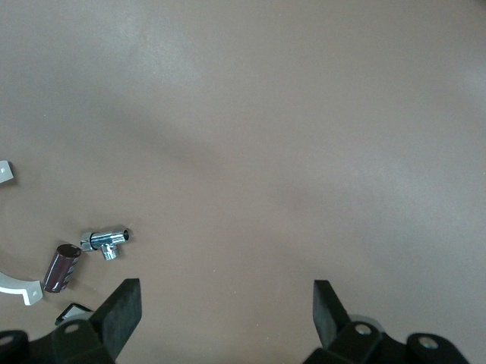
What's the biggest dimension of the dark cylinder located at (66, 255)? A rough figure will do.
Roughly 3 inches at its longest.

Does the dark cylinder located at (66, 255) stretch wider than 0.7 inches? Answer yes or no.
yes

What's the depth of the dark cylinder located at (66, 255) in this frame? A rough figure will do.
I'd say 15 inches.

